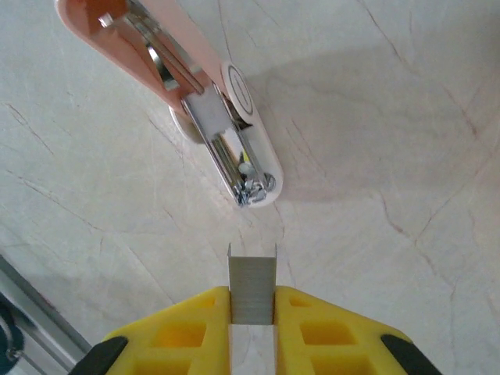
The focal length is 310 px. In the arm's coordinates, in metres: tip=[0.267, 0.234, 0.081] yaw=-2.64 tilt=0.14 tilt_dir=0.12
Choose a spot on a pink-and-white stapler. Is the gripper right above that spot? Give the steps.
Pink-and-white stapler: at (205, 92)
Where the gripper would land: (251, 304)
Offset right in the picture ≈ -0.024 m
Offset up in the picture ≈ 0.056 m
Picture right, in the arm's axes = (cos(yaw), sin(yaw)) = (cos(-2.64), sin(-2.64)) = (-0.877, -0.481)
Picture up, in the arm's axes = (-sin(yaw), cos(yaw)) = (0.481, -0.877)
Move = offset right * picture right + offset up * picture up = -0.024 * (-0.877, -0.481) + 0.056 * (0.481, -0.877) = (0.048, -0.038) m
Target = tip + move = (0.267, 0.234) + (0.048, -0.038) = (0.315, 0.196) m
Distance to move = sqrt(0.048^2 + (-0.038)^2) = 0.061 m
Lined up (within 0.02 m)? 0.061 >= 0.02, so no
